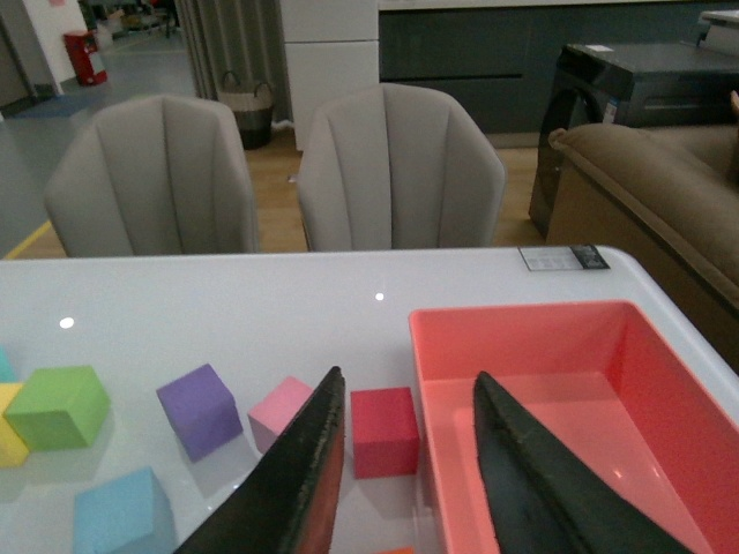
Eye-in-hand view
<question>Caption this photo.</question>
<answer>Robot gripper above a tabletop scene</answer>
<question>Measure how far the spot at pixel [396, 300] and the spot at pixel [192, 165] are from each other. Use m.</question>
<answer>About 0.66 metres.</answer>
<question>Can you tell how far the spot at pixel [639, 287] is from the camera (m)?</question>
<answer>About 0.70 metres.</answer>
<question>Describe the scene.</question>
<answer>A black gripper reaches over a white table holding several colourful blocks and an empty red bin. Two grey padded chairs stand at the far side of the table. Behind them are a woven basket, cabinets and a brown sofa.</answer>
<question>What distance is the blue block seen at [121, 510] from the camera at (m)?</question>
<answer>About 0.35 metres.</answer>
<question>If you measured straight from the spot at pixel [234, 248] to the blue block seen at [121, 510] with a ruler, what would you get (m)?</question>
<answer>About 0.78 metres.</answer>
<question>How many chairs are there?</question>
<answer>There are two chairs.</answer>
